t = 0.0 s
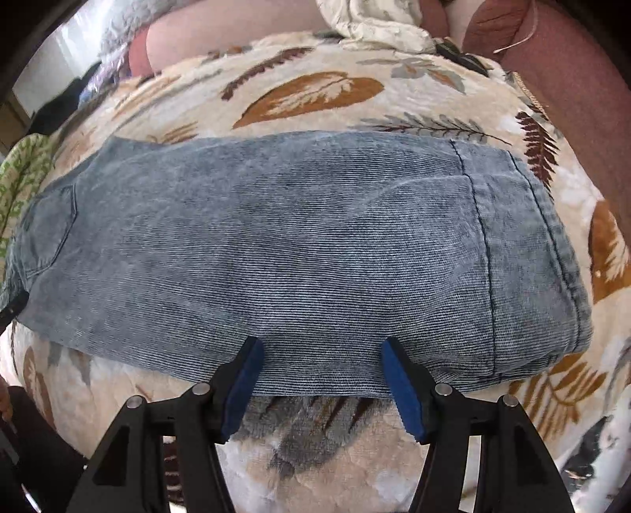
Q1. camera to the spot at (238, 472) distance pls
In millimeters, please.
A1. 98 millimeters

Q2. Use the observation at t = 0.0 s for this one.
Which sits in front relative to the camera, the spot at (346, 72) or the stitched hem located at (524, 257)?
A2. the stitched hem located at (524, 257)

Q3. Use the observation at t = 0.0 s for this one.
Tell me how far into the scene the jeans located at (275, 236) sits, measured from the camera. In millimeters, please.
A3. 126 millimeters

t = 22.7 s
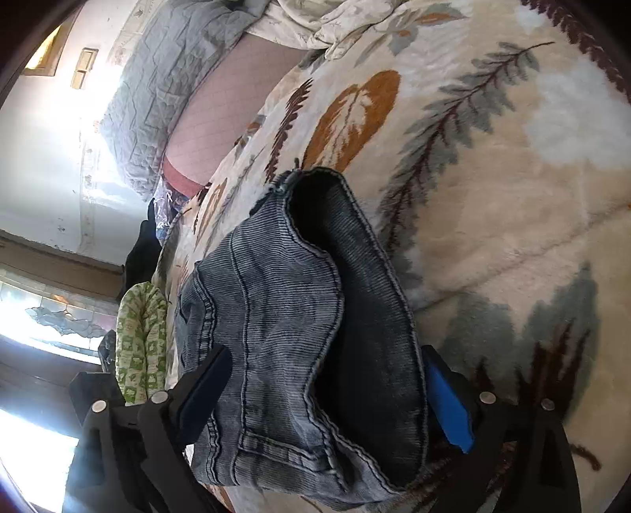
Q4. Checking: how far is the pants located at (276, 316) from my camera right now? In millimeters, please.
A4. 136 millimeters

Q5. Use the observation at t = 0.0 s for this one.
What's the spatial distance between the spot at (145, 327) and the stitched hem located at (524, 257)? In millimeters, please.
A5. 226 millimeters

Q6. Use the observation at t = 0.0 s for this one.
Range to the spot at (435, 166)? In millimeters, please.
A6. 129 millimeters

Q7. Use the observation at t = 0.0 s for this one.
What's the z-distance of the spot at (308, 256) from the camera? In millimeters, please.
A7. 121 millimeters

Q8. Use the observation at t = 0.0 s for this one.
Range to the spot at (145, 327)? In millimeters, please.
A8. 117 millimeters

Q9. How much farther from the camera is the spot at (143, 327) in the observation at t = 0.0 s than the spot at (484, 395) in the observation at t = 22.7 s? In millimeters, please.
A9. 52 millimeters

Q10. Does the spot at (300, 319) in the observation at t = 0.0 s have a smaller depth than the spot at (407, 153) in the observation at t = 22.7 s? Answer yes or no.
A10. yes

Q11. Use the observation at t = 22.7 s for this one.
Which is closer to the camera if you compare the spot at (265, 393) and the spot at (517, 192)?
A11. the spot at (517, 192)

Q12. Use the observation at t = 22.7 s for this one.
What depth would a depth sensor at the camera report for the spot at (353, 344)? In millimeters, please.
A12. 107 millimeters

